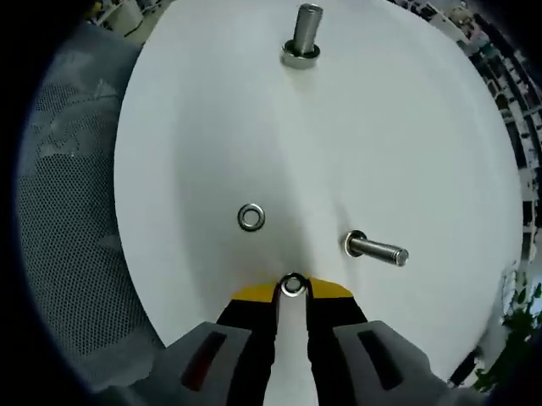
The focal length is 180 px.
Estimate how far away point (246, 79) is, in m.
0.13
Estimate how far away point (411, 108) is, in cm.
14.6
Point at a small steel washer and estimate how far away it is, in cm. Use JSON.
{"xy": [252, 207], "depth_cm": 12.3}
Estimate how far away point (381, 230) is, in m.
0.13
